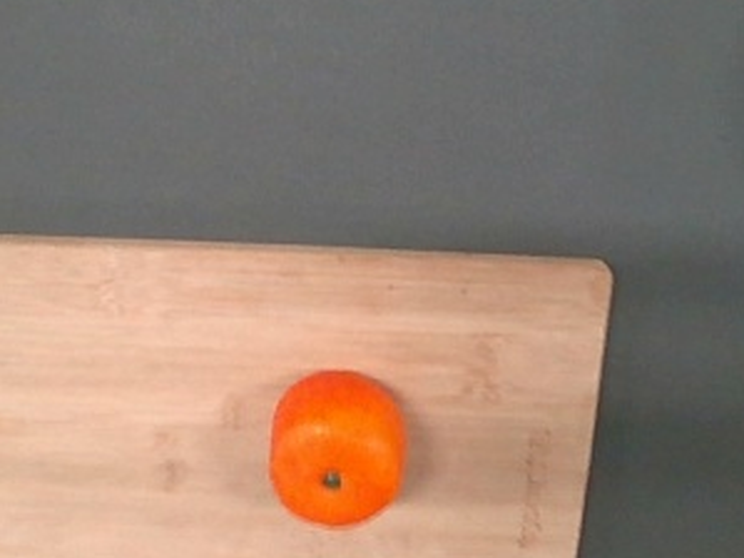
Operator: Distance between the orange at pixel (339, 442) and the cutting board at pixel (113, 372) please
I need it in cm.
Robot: 12.8
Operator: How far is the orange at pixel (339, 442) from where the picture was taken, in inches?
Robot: 16.9
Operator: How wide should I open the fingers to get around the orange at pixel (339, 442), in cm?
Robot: 6.0
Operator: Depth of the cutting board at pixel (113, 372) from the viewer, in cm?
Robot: 48.0
